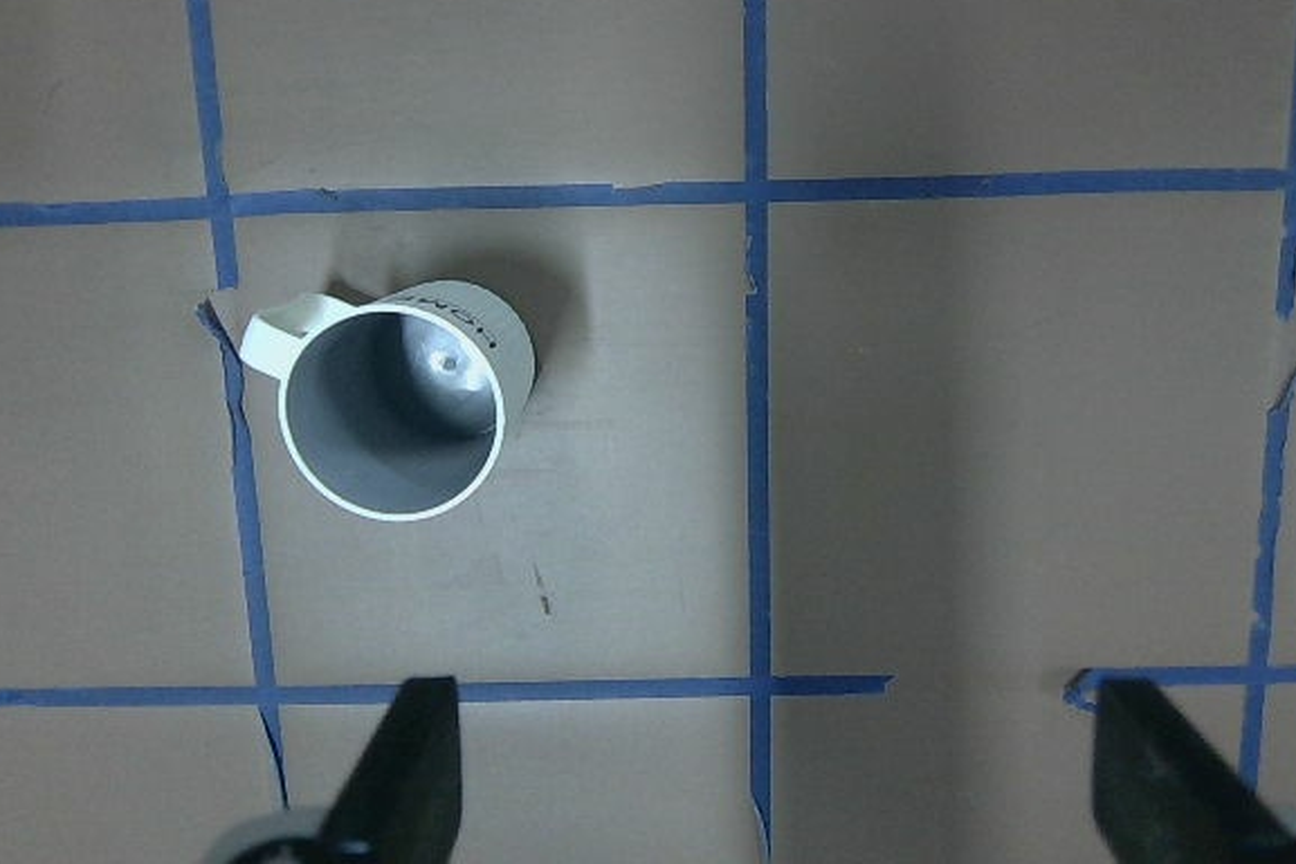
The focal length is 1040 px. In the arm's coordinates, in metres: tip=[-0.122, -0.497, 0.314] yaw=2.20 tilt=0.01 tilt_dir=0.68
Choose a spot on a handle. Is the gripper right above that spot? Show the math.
Handle: at (275, 335)
Spot straight below the gripper: (720, 366)
Error right in the image: about -0.171 m
Error up in the image: about 0.029 m
Image right, in the arm's axes = (cos(yaw), sin(yaw)) = (cos(2.20), sin(2.20)) = (-0.589, 0.808)
Image up, in the arm's axes = (-sin(yaw), cos(yaw)) = (-0.808, -0.589)
Move = error right * image right + error up * image up = -0.171 * (-0.589, 0.808) + 0.029 * (-0.808, -0.589) = (0.077, -0.155) m
Target = tip + move = (-0.122, -0.497) + (0.077, -0.155) = (-0.045, -0.652) m
Length of the move = sqrt(0.077^2 + (-0.155)^2) = 0.173 m
Lined up (within 0.02 m)? 0.173 >= 0.02, so no
